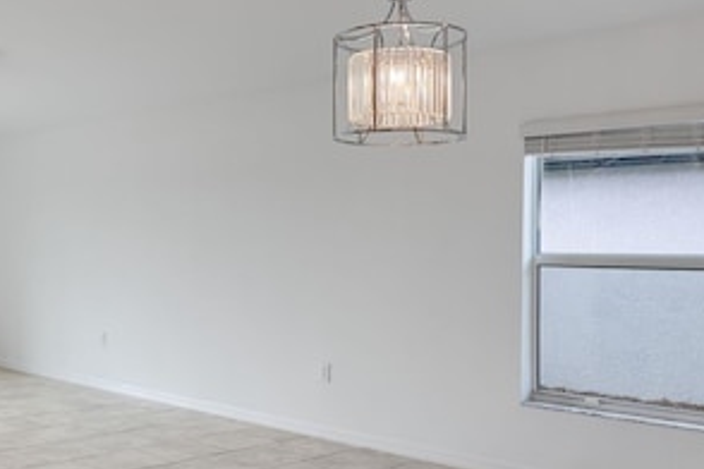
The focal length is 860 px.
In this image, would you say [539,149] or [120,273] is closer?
[539,149]

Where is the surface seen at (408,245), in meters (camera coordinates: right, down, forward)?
(0.32, 0.07, 5.39)

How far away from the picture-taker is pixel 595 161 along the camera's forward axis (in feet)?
16.1

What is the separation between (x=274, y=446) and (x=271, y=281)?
3.90 ft

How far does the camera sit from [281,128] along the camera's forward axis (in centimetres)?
607

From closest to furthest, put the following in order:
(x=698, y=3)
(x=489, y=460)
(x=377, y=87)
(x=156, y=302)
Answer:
(x=377, y=87)
(x=698, y=3)
(x=489, y=460)
(x=156, y=302)

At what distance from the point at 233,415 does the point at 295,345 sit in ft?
2.69

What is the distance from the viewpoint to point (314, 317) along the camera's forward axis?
585cm

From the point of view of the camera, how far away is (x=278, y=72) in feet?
18.5

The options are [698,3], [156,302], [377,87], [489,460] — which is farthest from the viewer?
[156,302]

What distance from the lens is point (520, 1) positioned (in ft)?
13.7

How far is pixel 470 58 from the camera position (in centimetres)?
515

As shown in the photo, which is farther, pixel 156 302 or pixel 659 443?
pixel 156 302

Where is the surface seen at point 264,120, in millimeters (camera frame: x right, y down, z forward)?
(-636, -813, 6162)

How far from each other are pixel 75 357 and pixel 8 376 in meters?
0.79

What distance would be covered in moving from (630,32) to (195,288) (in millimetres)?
3582

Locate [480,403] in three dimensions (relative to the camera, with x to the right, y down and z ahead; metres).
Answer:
(0.71, 0.96, 5.10)

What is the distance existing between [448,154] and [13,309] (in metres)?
5.24

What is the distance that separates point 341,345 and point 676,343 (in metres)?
1.99

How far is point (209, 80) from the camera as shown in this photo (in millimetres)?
5849

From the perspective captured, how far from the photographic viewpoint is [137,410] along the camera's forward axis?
21.4 feet

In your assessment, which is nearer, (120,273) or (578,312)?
(578,312)

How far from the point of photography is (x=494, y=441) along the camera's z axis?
16.6 feet
